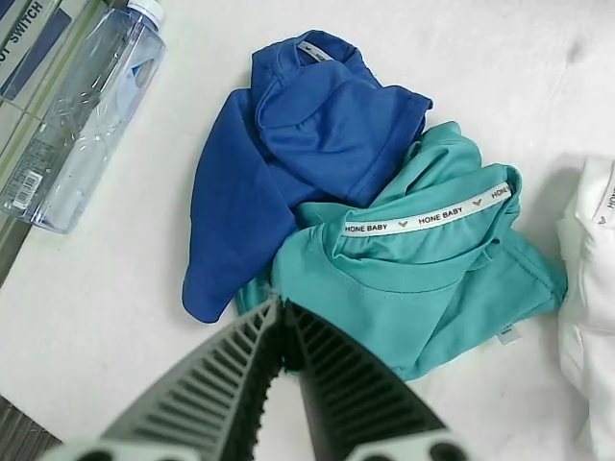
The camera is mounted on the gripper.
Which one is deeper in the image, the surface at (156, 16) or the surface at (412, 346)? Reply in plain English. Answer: It's the surface at (156, 16).
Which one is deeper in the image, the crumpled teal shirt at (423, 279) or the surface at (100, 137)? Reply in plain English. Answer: It's the surface at (100, 137).
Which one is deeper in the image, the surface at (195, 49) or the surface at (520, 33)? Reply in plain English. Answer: It's the surface at (195, 49).
